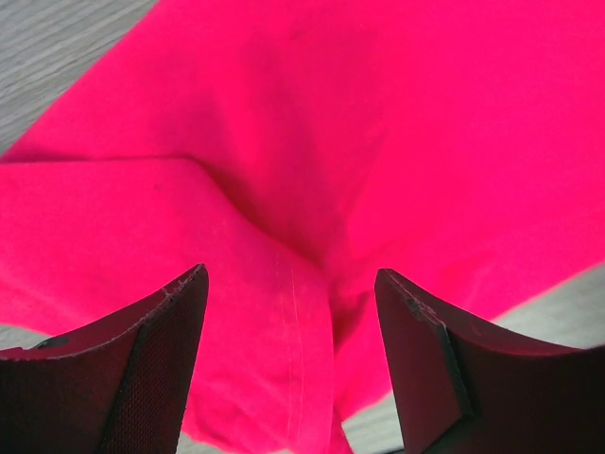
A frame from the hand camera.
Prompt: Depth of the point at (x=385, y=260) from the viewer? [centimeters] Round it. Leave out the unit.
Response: 19

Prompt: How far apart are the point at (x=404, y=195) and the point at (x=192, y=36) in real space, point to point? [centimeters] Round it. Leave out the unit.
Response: 12

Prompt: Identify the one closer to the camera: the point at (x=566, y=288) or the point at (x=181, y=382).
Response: point at (x=181, y=382)

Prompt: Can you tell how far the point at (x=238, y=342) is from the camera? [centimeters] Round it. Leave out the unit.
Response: 20

